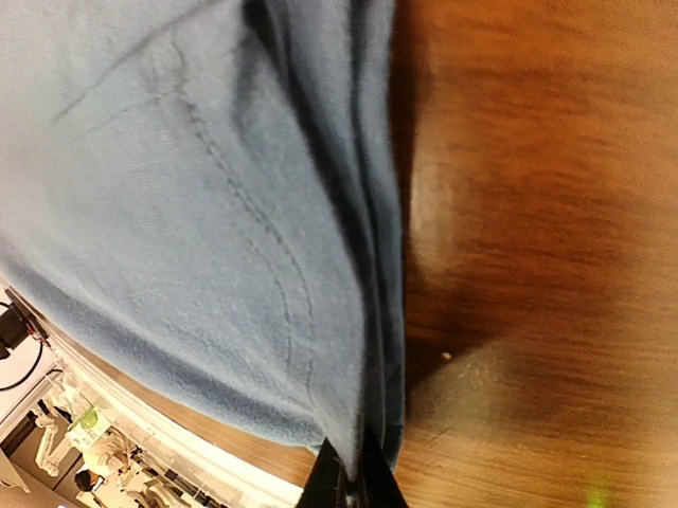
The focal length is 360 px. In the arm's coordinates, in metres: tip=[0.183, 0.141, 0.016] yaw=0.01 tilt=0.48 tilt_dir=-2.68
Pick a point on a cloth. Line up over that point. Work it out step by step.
Cloth: at (201, 212)
Going straight down, the gripper lands at: (361, 422)
Error right in the image ≈ -0.034 m
Error up in the image ≈ 0.064 m
Image right, in the arm's axes = (cos(yaw), sin(yaw)) = (cos(0.01), sin(0.01)) = (1.000, 0.010)
Image up, in the arm's axes = (-sin(yaw), cos(yaw)) = (-0.010, 1.000)
Move = error right · image right + error up · image up = -0.034 · (1.000, 0.010) + 0.064 · (-0.010, 1.000) = (-0.035, 0.064) m
Goal = tip + move = (0.183, 0.141) + (-0.035, 0.064) = (0.148, 0.205) m
Length of the move = √((-0.035)² + 0.064²) = 0.073 m
Already lined up (within 0.02 m)? 0.073 ≥ 0.02, so no
